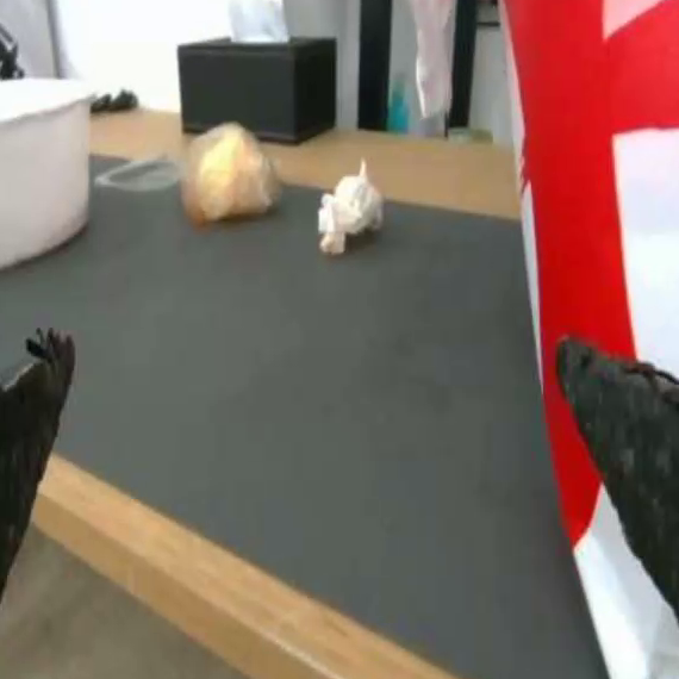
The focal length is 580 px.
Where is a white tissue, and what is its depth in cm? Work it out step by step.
Location: (354, 209)
Edges: (318, 228), (376, 191)
Span in pixels = sqrt((376 - 318)^2 + (228 - 191)^2) = 69 px
Real span: about 5.3 cm
Distance from the camera = focal length * real span / span in pixels = 580 * 5.3 / 69 = 44.6 cm
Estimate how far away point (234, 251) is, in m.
0.488
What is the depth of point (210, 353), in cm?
36.5
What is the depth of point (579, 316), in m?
0.173
